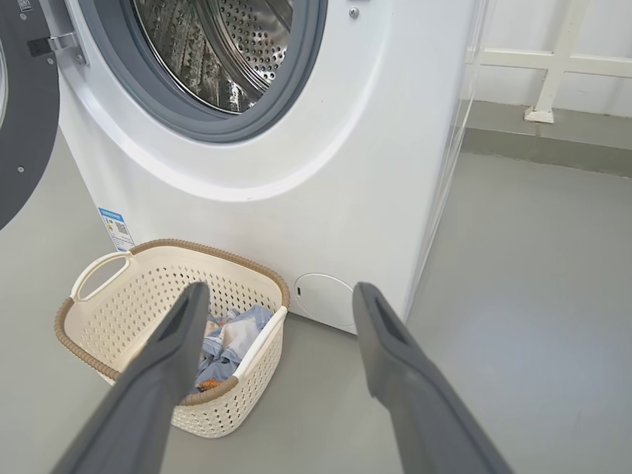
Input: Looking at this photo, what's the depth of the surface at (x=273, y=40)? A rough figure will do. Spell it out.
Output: sixty-eight centimetres
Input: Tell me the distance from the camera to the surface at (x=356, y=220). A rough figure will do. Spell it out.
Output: forty-one centimetres
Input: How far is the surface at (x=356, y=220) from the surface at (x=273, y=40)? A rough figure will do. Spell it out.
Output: forty-five centimetres
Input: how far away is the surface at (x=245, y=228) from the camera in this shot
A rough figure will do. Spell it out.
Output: forty-nine centimetres
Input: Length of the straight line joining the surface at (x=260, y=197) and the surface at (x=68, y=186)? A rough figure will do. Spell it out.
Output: eighty centimetres
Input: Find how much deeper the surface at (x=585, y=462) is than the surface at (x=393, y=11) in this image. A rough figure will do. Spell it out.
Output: fifteen centimetres
